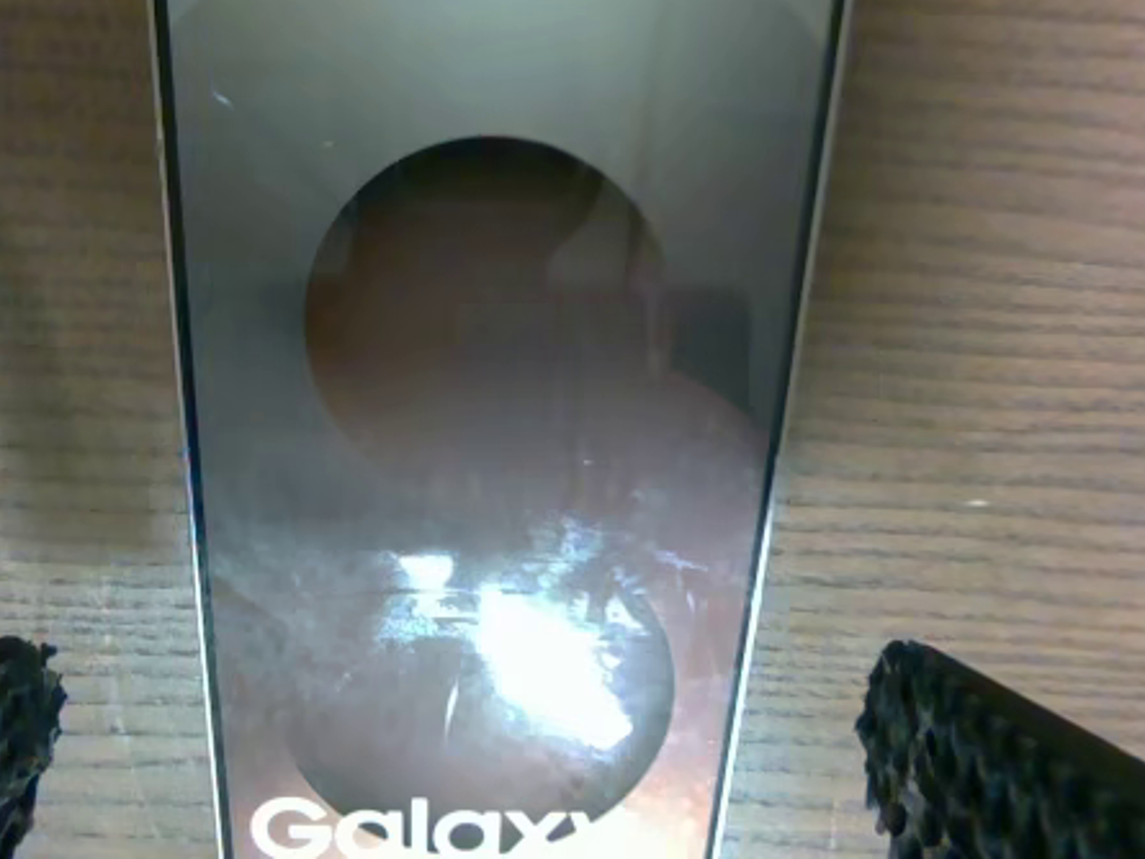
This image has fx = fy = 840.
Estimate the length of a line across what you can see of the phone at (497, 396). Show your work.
Real size ≈ 7.7 cm
Endpoints: (183, 396), (786, 396)
Size in the image = 786 - 183 = 603 px
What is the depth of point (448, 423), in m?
0.108
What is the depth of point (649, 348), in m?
0.106
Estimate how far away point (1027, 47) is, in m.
0.106
